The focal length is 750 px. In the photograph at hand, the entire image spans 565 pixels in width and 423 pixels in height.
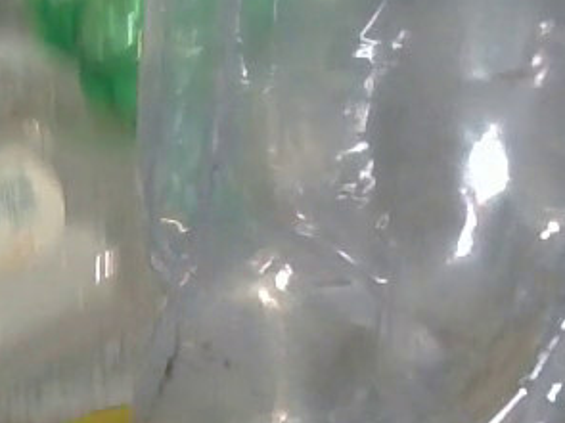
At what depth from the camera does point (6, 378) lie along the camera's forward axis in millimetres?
255

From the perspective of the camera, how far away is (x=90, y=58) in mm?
228

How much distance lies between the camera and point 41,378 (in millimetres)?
254

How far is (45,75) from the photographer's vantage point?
0.930ft

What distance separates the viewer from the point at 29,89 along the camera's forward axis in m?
0.282

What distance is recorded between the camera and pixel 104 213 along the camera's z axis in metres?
0.268

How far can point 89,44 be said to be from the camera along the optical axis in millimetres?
223
